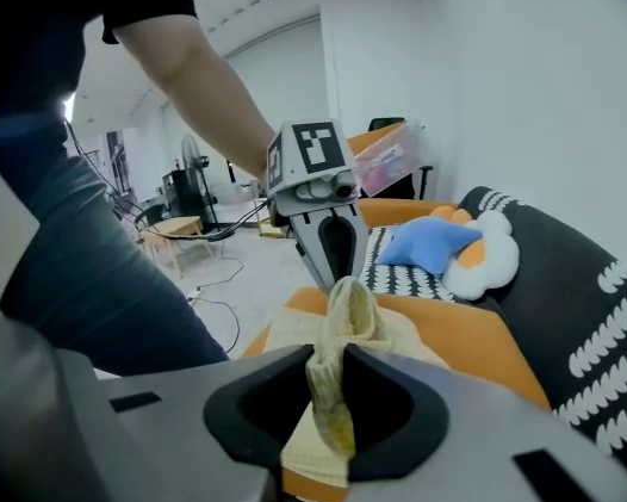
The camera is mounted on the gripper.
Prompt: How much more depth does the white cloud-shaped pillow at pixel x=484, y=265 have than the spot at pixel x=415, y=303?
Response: Roughly 0.06 m.

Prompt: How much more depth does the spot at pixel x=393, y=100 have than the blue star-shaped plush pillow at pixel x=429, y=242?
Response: Roughly 0.71 m.

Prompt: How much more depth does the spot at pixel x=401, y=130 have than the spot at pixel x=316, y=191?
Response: Roughly 0.75 m.

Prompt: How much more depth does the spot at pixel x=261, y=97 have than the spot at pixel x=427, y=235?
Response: Roughly 1.28 m.

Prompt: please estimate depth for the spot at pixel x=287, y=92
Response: Its depth is about 1.64 m.

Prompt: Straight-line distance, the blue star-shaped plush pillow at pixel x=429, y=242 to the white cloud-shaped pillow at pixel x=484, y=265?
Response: roughly 0.18 m

